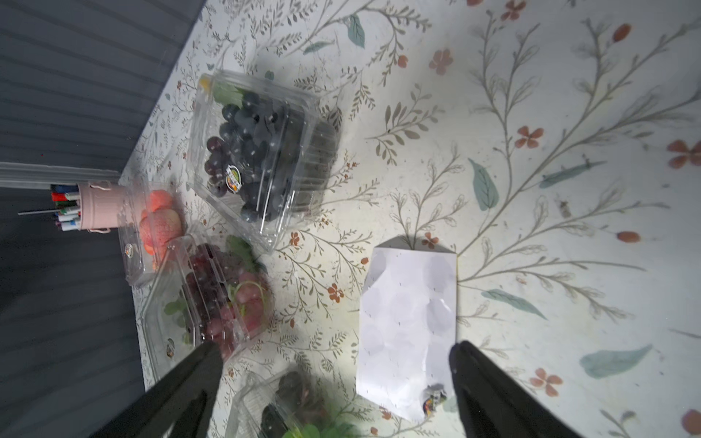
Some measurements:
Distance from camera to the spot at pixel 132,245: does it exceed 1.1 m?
No
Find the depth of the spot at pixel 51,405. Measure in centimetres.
Depth: 57.3 cm.
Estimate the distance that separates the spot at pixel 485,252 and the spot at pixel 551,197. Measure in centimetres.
About 4.8 cm apart.
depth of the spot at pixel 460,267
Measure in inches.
7.0 in.
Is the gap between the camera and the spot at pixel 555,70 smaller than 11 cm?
No
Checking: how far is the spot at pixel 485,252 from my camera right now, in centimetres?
The depth is 16.8 cm.
